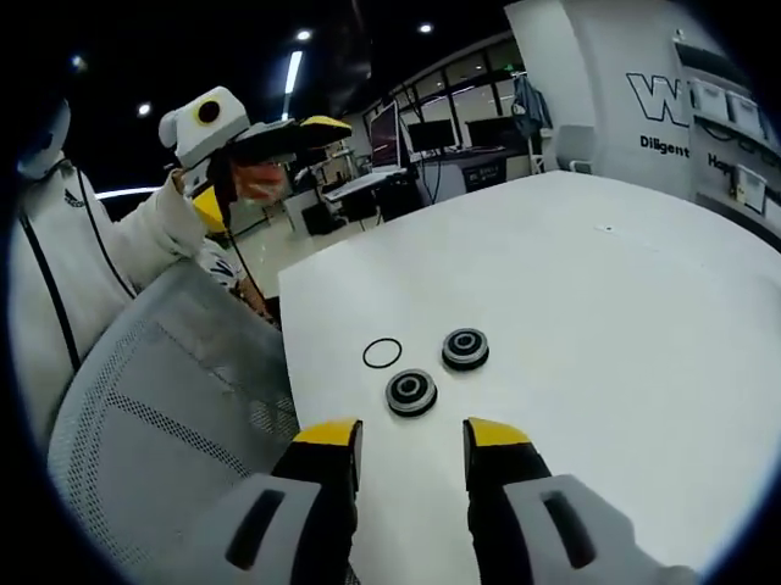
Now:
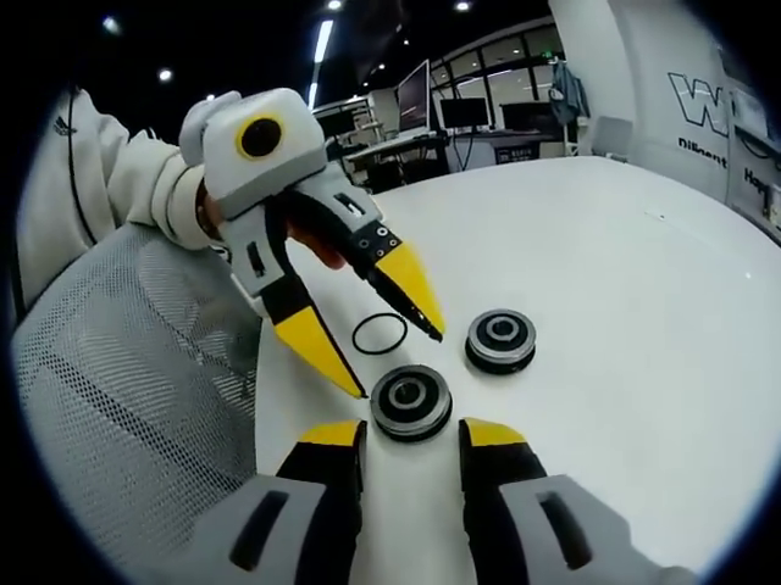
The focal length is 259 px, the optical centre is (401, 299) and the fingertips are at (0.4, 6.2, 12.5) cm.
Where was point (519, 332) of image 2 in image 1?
[476, 343]
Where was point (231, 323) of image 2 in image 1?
[259, 354]
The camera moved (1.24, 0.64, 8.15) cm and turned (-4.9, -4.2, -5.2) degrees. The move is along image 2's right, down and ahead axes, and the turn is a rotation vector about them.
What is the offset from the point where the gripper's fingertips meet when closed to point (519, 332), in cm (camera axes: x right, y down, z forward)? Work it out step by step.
Match in image 1: (476, 343)
Lens distortion: too large to triangulate
Depth by eye ≈ 14.0 cm
Right of the camera ≈ 6.9 cm
Down from the camera ≈ 1.9 cm
From the fingertips = (right, down, depth) - fingertips = (6.9, 1.9, 14.0) - (0.4, 6.2, 12.5) = (6.5, -4.3, 1.5) cm
Between the fingers? no
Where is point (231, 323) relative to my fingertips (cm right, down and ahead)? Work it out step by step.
Match in image 1: (259, 354)
Lens distortion: too large to triangulate
Depth by eye ≈ 22.7 cm
Right of the camera ≈ -17.8 cm
Down from the camera ≈ 2.5 cm
From the fingertips = (right, down, depth) - fingertips = (-17.8, 2.5, 22.7) - (0.4, 6.2, 12.5) = (-18.2, -3.7, 10.2) cm
Between the fingers? no
